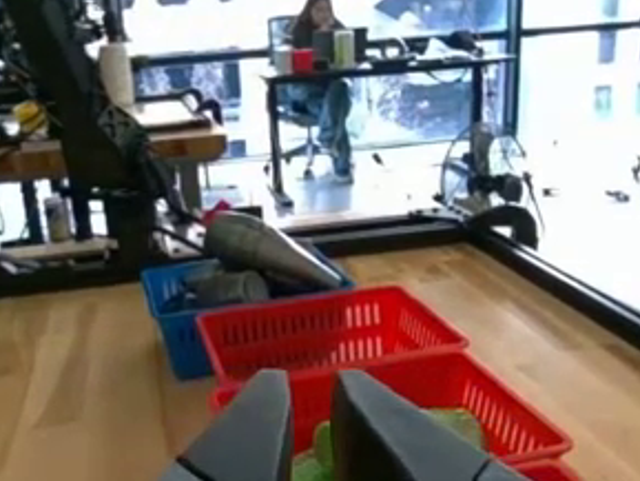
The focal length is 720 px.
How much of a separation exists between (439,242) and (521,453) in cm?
47.0

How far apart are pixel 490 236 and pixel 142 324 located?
0.374m

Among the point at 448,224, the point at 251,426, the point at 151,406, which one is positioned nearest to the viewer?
the point at 251,426

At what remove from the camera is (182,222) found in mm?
749

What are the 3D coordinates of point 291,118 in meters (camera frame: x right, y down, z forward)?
(-0.155, -0.613, 3.716)

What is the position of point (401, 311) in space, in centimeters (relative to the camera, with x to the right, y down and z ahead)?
(5.8, 5.1, 52.4)

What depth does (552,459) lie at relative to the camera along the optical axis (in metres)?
0.328

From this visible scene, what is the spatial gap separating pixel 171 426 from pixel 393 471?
1.317 ft

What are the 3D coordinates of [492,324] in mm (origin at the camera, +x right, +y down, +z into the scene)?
(137, 68, 591)

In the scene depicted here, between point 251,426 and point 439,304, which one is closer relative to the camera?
point 251,426

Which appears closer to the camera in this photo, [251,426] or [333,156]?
[251,426]

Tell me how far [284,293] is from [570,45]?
3.722 meters

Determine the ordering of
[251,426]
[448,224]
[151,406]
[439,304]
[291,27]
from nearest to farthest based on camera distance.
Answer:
[251,426] → [151,406] → [439,304] → [448,224] → [291,27]

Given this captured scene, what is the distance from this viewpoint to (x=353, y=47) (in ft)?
11.889

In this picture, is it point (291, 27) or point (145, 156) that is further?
point (291, 27)

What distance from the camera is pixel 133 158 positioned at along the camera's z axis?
2.200 feet

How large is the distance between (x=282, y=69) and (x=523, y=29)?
1251 mm

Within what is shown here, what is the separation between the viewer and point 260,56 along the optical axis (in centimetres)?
368.4

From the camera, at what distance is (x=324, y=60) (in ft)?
11.917

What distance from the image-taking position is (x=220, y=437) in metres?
0.079

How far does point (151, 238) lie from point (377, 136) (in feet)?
10.412

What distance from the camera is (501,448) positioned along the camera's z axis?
1.227 feet

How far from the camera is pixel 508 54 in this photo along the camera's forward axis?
12.637 feet
